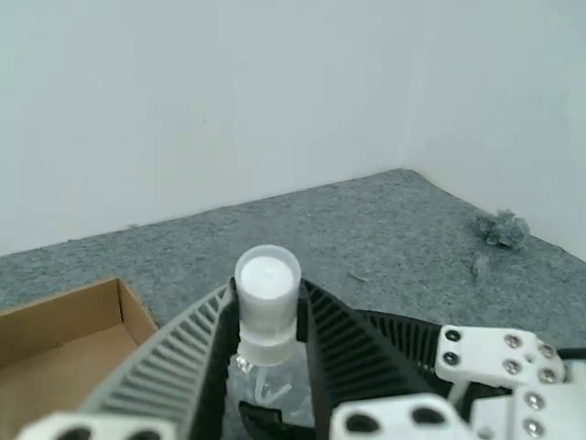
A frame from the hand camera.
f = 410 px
1. how far away is the surface at (148,291) from the camera in this shot
47.1 cm
2. More than 6 cm between the camera and the surface at (283,269)?
yep
3. Quick one: the surface at (440,254) nearer the lens than the surface at (97,96)?
nope
4. Which of the surface at (50,258) or the surface at (295,82) is the shorter distance from the camera?
the surface at (50,258)
